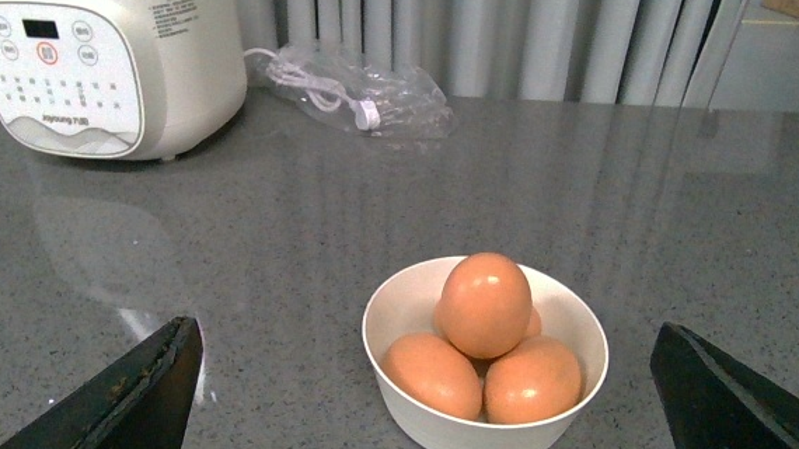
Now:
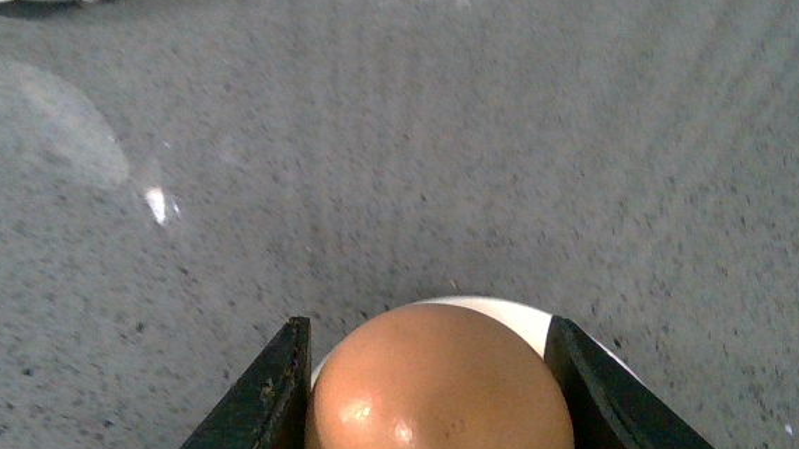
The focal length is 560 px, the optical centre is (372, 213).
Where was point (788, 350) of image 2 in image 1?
[664, 299]
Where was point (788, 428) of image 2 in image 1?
hidden
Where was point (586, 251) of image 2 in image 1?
[531, 263]
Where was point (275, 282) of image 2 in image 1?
[334, 293]
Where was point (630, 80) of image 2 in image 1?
[542, 179]
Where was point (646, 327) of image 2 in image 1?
hidden
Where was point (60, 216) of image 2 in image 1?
[179, 272]
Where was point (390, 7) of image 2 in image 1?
[377, 152]
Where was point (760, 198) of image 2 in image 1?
[634, 230]
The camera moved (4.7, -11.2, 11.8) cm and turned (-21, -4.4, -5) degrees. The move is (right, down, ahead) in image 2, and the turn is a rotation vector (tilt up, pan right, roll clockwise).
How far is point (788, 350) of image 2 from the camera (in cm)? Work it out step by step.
In image 1: (664, 299)
Lens distortion: small
With the camera's turn undone = (664, 299) rotated by (21, 4.4, 5) degrees = (722, 119)
Disparity in y = 119 - 350 = -231 px
Pixels from centre = 119 - 213 = -94 px
Depth = (focal length * move down - pixels from centre * move ahead) / disparity = (560 * (-11.2) - (-94) * 11.8) / (-231) = (-6272 - (-1109.2)) / (-231) = -5162.8 / (-231) = 22.3 cm
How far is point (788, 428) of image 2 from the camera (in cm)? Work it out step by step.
In image 1: hidden, so can't triangulate
Depth by eye: about 20.6 cm
